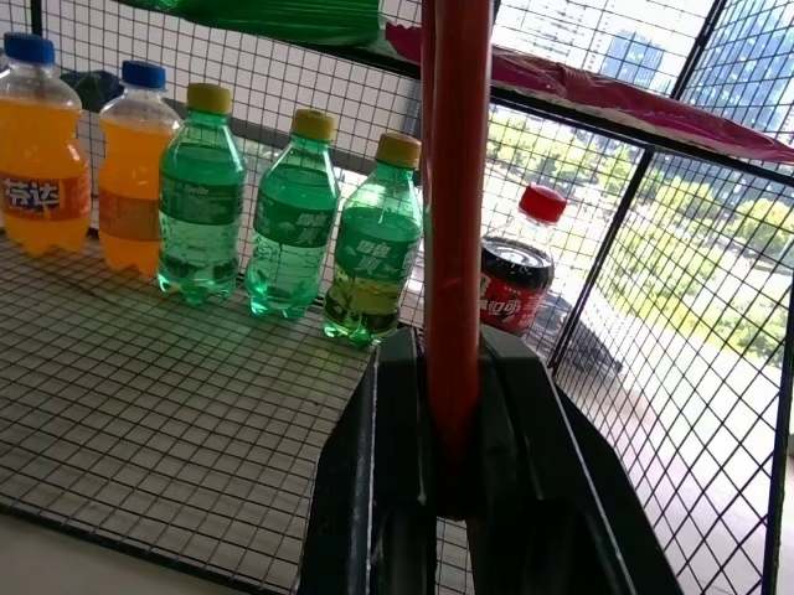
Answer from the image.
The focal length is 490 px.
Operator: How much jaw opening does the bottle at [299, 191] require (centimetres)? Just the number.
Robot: 5.5
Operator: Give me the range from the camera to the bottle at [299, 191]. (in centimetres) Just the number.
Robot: 34.8
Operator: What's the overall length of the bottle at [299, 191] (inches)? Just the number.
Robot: 6.0
